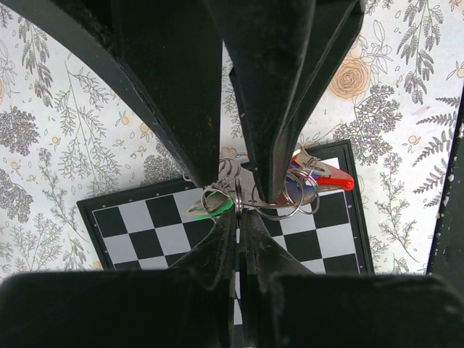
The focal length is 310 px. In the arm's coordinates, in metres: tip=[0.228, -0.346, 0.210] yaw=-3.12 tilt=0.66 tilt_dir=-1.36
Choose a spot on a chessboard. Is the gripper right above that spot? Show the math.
Chessboard: at (141, 232)
Spot straight below the gripper: (271, 154)
Gap right in the picture ≈ -0.149 m
Gap up in the picture ≈ -0.093 m
Picture right, in the arm's axes = (cos(yaw), sin(yaw)) = (cos(-3.12), sin(-3.12)) = (-1.000, -0.022)
Picture up, in the arm's axes = (-sin(yaw), cos(yaw)) = (0.022, -1.000)
Move = gap right · picture right + gap up · picture up = -0.149 · (-1.000, -0.022) + (-0.093) · (0.022, -1.000) = (0.147, 0.096) m
Target = tip + move = (0.228, -0.346) + (0.147, 0.096) = (0.375, -0.250) m
Distance to move = √(0.147² + 0.096²) = 0.176 m
Lined up (within 0.02 m)? 0.176 ≥ 0.02, so no
